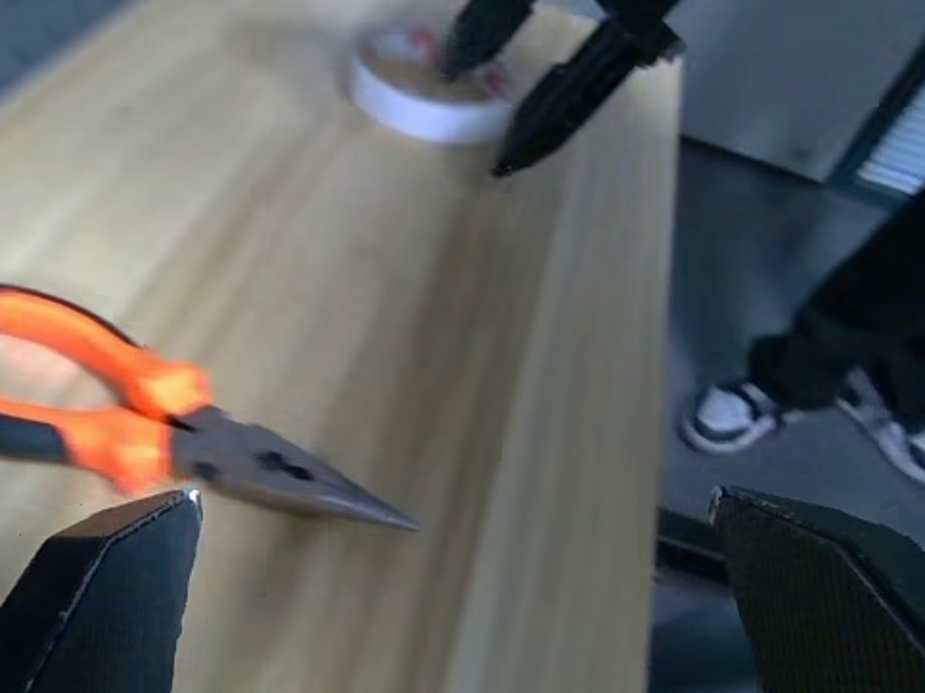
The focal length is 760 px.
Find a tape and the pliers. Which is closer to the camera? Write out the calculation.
Tape: pixel (395, 66), depth: about 36.5 cm
Pliers: pixel (169, 433), depth: about 21.1 cm
Depths: 21.1 < 36.5
Closer to the camera: pliers
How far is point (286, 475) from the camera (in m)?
0.210
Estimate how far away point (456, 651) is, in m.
0.202
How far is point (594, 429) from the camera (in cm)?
26.2
